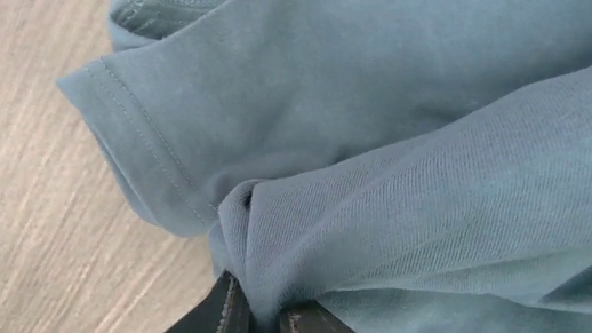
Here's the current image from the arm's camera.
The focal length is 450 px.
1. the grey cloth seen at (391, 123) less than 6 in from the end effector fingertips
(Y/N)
Y
